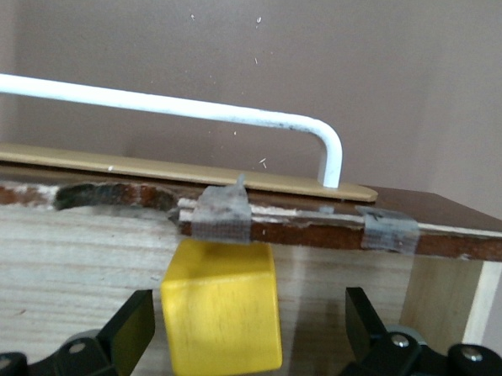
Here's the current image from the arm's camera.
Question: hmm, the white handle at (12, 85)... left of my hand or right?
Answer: left

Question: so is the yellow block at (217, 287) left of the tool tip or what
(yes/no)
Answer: yes

